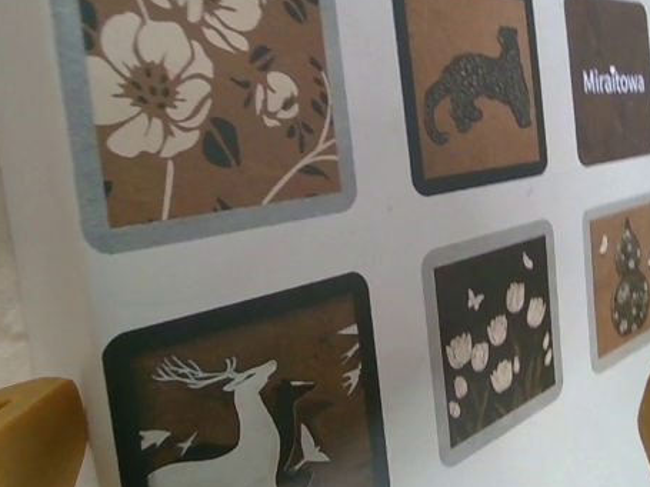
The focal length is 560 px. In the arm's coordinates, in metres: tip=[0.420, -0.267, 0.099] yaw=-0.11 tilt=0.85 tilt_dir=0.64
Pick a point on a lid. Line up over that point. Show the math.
Lid: pixel (373, 40)
Going straight down, the gripper lands at: (357, 396)
Error right in the image ≈ -0.001 m
Error up in the image ≈ 0.060 m
Image right, in the arm's axes = (cos(yaw), sin(yaw)) = (cos(-0.11), sin(-0.11)) = (0.994, -0.110)
Image up, in the arm's axes = (-sin(yaw), cos(yaw)) = (0.110, 0.994)
Move = error right × image right + error up × image up = -0.001 × (0.994, -0.110) + 0.060 × (0.110, 0.994) = (0.006, 0.060) m
Goal = tip + move = (0.420, -0.267) + (0.006, 0.060) = (0.426, -0.207) m
Distance to move = √(0.006² + 0.060²) = 0.060 m
Lined up to begin with (within 0.02 m)? 0.060 ≥ 0.02, so no
